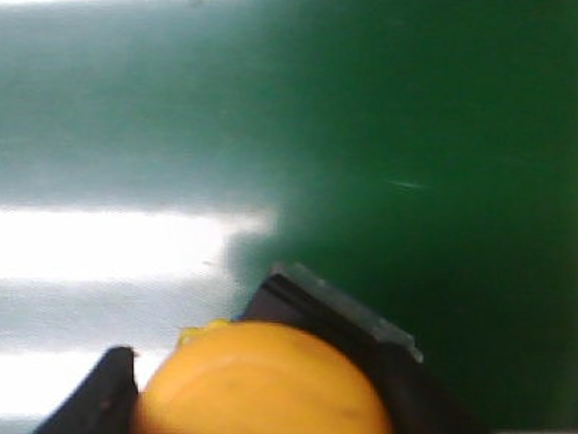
I'd like the distance from the camera to point (577, 197). -> approx. 24.0 cm
I'd like the distance from the camera to point (84, 42). -> approx. 24.1 cm
I'd like the distance from the camera to point (236, 223). -> approx. 23.9 cm
I'd like the distance from the camera to point (123, 325). -> approx. 23.8 cm
